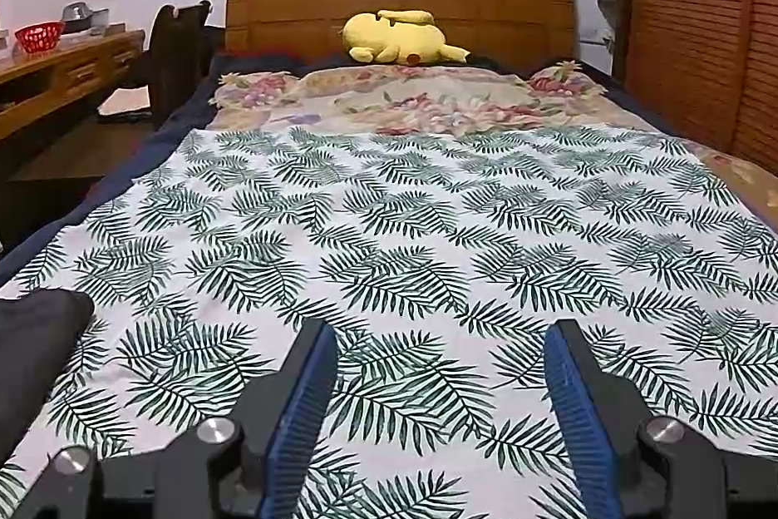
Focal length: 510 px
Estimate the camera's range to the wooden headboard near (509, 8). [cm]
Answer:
203.8 cm
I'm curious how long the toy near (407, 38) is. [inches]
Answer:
15.2 in
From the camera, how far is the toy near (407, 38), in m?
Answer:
1.830 m
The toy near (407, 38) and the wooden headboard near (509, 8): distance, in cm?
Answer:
50.7 cm
